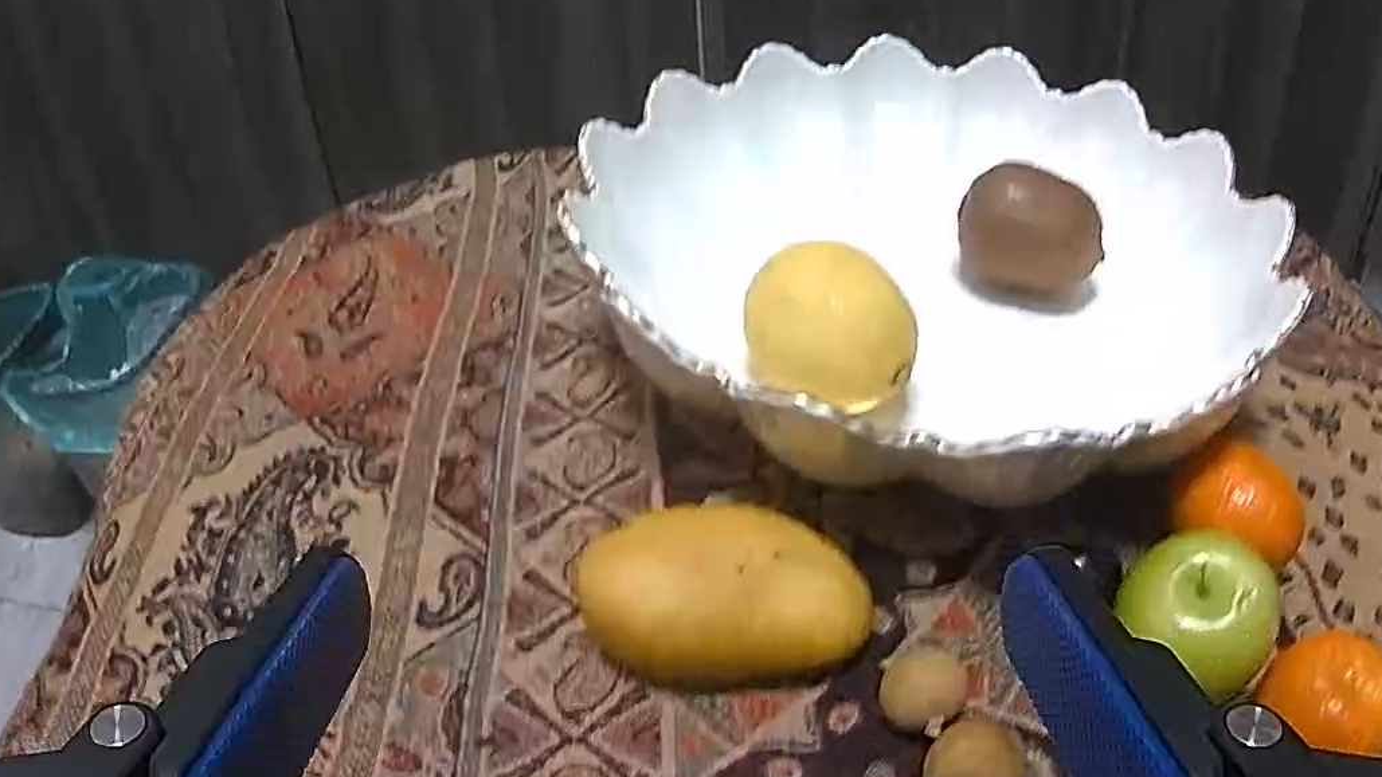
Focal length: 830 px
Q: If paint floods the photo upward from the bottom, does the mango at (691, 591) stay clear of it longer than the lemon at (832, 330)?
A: no
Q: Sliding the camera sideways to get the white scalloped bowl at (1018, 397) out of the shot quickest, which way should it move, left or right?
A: left
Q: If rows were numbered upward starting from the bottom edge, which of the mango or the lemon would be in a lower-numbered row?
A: the mango
